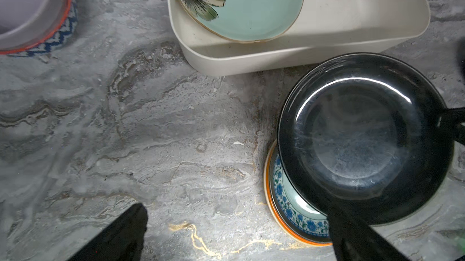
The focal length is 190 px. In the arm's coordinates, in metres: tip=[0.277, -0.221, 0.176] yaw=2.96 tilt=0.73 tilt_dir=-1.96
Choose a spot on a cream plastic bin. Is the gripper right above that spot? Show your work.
Cream plastic bin: at (365, 9)
Going straight down, the gripper lands at: (214, 181)
Error right in the image: about 0.272 m
Error up in the image: about 0.278 m
Image right, in the arm's axes = (cos(yaw), sin(yaw)) = (cos(2.96), sin(2.96)) = (-0.984, 0.181)
Image up, in the arm's axes = (-sin(yaw), cos(yaw)) = (-0.181, -0.984)
Move = error right * image right + error up * image up = 0.272 * (-0.984, 0.181) + 0.278 * (-0.181, -0.984) = (-0.318, -0.224) m
Target = tip + move = (0.277, -0.221) + (-0.318, -0.224) = (-0.041, -0.445) m
Distance to move = sqrt((-0.318)^2 + (-0.224)^2) = 0.389 m
Lined up (within 0.02 m)? 0.389 >= 0.02, so no
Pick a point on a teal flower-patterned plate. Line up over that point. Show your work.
Teal flower-patterned plate: at (300, 220)
Going straight down, the gripper lands at: (214, 181)
Error right in the image: about 0.112 m
Error up in the image: about -0.047 m
Image right, in the arm's axes = (cos(yaw), sin(yaw)) = (cos(2.96), sin(2.96)) = (-0.984, 0.181)
Image up, in the arm's axes = (-sin(yaw), cos(yaw)) = (-0.181, -0.984)
Move = error right * image right + error up * image up = 0.112 * (-0.984, 0.181) + (-0.047) * (-0.181, -0.984) = (-0.102, 0.067) m
Target = tip + move = (0.277, -0.221) + (-0.102, 0.067) = (0.175, -0.154) m
Distance to move = sqrt((-0.102)^2 + 0.067^2) = 0.122 m
Already lined up (within 0.02 m)? 0.122 >= 0.02, so no
